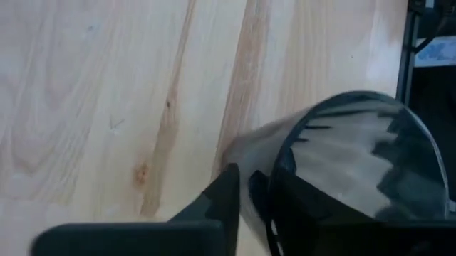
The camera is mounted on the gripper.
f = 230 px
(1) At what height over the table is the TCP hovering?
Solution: 8.2 cm
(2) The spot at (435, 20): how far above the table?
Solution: 1.9 cm
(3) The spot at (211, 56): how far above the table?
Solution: 0.0 cm
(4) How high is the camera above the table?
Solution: 18.4 cm
